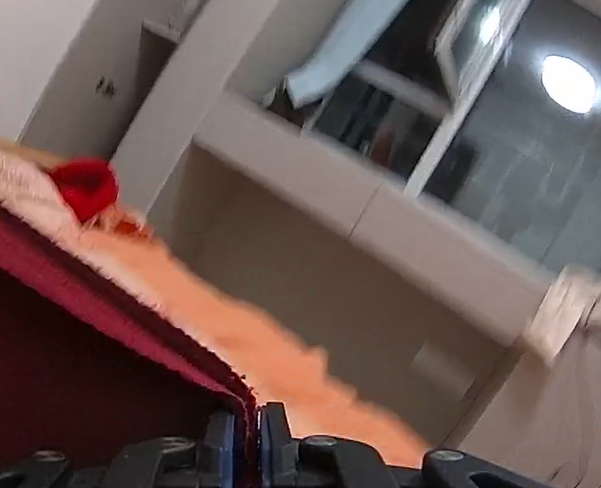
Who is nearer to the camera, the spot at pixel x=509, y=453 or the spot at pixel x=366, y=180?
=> The spot at pixel x=509, y=453
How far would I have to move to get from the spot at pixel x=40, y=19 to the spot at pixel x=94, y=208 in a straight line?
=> ~0.96 metres
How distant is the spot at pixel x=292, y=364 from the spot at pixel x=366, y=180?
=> ~0.83 metres
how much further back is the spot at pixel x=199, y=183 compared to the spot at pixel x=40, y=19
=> ~0.41 metres
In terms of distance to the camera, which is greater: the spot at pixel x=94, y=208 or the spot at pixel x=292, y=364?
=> The spot at pixel x=94, y=208
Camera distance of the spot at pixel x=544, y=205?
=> ~2.47 metres
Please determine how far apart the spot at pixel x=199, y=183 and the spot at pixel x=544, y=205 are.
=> ~1.53 metres
